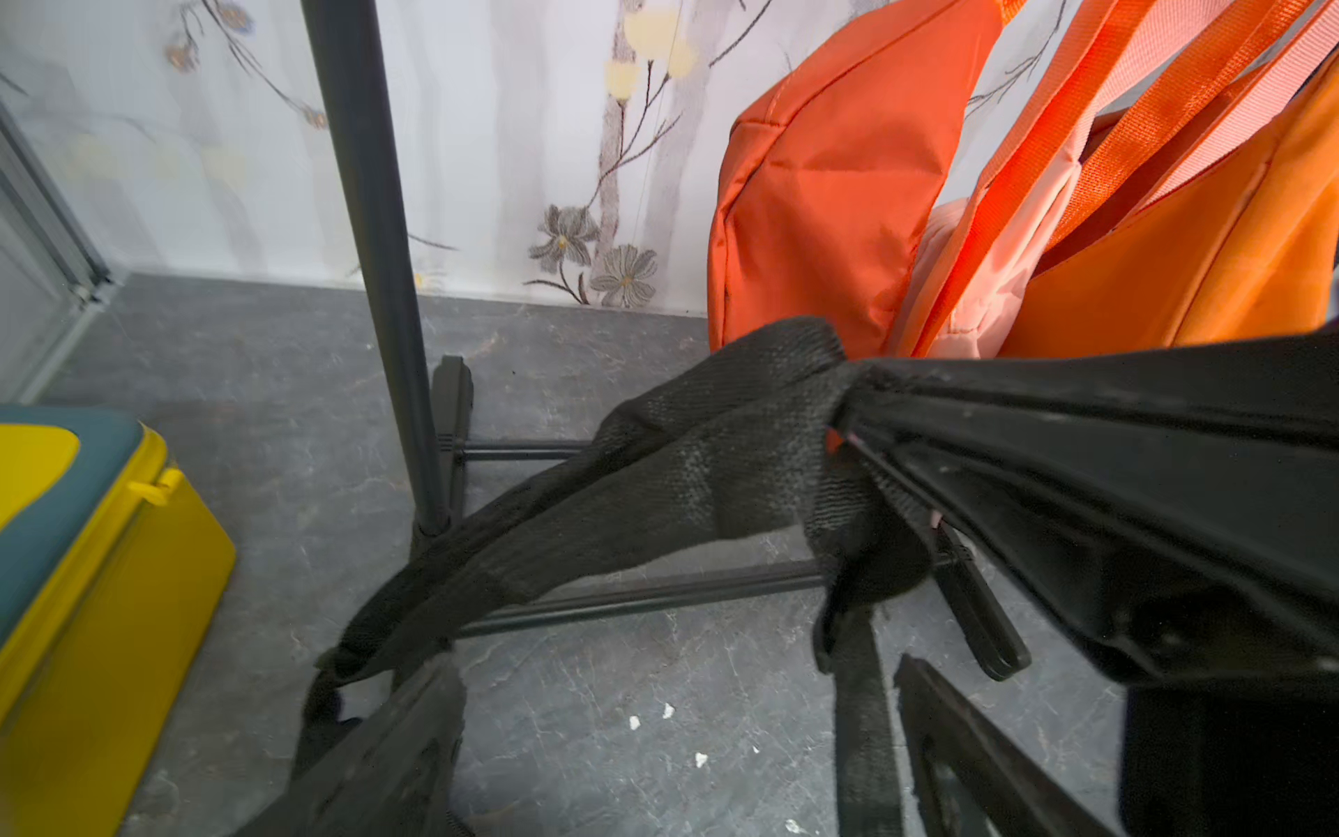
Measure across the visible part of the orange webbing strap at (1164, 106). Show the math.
Real size ≈ 2.8 cm
Endpoints: (1148, 90), (1183, 127)
Apparent size = √((1183 − 1148)² + (127 − 90)²) = 51 px
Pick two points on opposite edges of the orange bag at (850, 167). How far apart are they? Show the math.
Real size ≈ 11.4 cm
Endpoints: (736, 122), (933, 201)
Apparent size = √((933 − 736)² + (201 − 122)²) = 212 px
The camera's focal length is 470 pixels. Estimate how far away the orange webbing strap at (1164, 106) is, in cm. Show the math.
Distance = focal length × real size / apparent size = 470 × 2.8 / 51 = 25.8 cm
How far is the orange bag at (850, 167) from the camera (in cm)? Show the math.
Distance = focal length × real size / apparent size = 470 × 11.4 / 212 = 25.3 cm
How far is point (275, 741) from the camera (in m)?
0.30
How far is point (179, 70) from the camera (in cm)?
42.5
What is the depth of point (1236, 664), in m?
0.07
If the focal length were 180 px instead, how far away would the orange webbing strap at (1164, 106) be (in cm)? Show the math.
Distance = focal length × real size / apparent size = 180 × 2.8 / 51 = 9.9 cm
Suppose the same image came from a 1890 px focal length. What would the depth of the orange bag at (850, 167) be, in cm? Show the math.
Distance = focal length × real size / apparent size = 1890 × 11.4 / 212 = 101.6 cm
